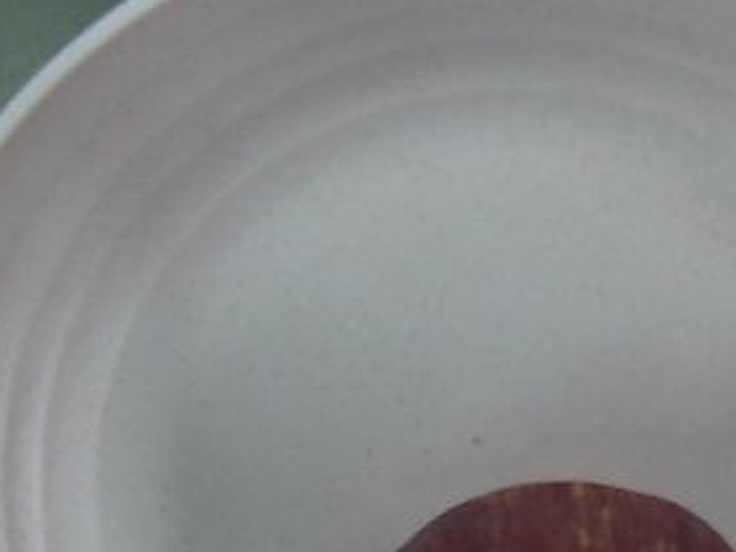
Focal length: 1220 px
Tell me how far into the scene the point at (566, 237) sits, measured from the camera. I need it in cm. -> 19.6 cm
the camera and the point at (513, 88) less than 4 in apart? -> No
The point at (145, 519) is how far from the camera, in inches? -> 8.5 in
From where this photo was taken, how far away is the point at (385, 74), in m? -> 0.192 m
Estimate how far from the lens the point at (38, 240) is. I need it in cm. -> 19.7 cm
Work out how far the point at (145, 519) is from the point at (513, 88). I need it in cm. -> 9.7 cm
